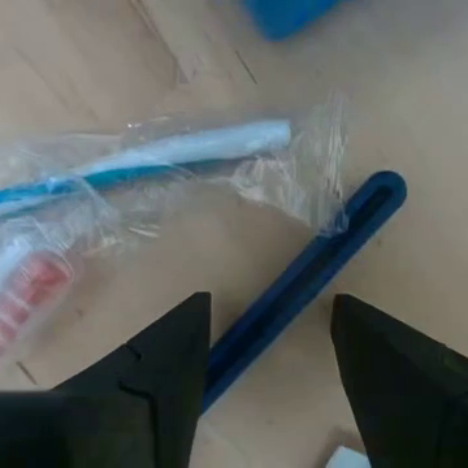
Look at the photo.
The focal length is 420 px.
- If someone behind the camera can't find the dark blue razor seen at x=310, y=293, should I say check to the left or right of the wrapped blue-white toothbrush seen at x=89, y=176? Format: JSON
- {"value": "right"}
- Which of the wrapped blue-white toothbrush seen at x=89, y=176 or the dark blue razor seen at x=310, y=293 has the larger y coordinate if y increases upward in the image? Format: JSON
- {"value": "the wrapped blue-white toothbrush"}
